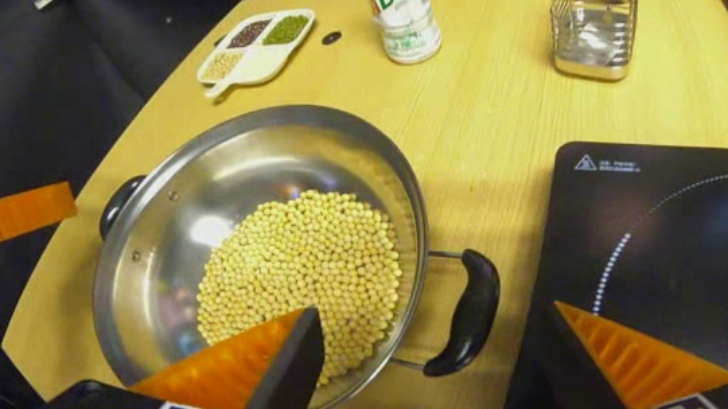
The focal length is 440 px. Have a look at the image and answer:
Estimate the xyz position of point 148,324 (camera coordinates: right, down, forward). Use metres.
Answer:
(-0.173, 0.115, 0.304)

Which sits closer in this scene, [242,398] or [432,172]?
[242,398]

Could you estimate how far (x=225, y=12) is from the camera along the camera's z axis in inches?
29.38

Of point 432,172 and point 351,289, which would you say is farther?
point 432,172

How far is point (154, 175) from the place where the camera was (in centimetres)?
33.2

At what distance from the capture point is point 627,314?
0.19m

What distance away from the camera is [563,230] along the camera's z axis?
0.775 ft

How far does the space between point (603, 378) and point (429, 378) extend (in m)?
0.18

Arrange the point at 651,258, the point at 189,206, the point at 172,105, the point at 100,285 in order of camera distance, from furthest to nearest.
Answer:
the point at 172,105 → the point at 189,206 → the point at 100,285 → the point at 651,258

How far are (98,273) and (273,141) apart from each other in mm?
196

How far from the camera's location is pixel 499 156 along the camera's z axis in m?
0.34

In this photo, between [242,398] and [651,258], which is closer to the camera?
[242,398]

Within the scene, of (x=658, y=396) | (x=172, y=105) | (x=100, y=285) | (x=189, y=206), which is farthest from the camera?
(x=172, y=105)

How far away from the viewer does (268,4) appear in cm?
65.7

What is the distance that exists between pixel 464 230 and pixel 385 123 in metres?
0.15

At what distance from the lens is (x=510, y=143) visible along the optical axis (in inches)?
13.44

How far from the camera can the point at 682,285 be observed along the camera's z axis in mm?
186

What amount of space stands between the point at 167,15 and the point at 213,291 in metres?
0.69

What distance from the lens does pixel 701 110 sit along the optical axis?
28.0 centimetres

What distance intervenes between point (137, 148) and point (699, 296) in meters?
0.65

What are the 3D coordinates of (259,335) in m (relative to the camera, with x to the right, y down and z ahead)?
(-0.036, 0.051, 0.137)

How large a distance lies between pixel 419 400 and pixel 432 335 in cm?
5.2

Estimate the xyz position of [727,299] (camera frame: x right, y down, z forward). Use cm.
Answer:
(19.0, 7.2, 16.8)
